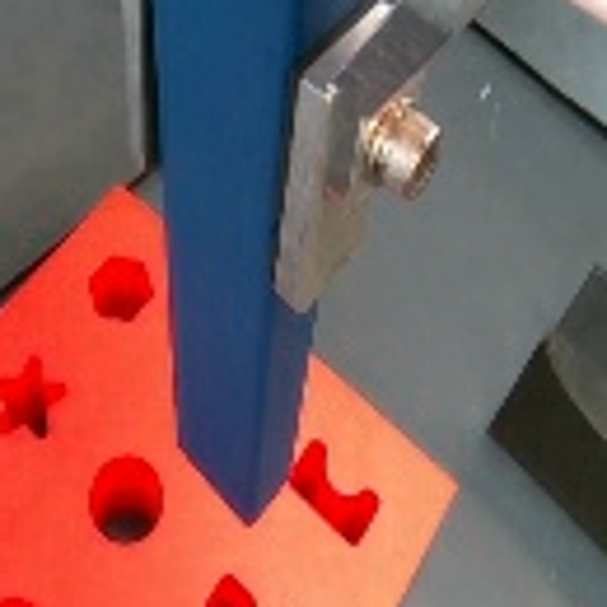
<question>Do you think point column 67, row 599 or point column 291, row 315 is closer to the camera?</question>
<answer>Point column 291, row 315.</answer>
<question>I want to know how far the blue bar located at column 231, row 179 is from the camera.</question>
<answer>13.9 cm.</answer>
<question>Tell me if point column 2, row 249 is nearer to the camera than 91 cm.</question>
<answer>Yes.</answer>
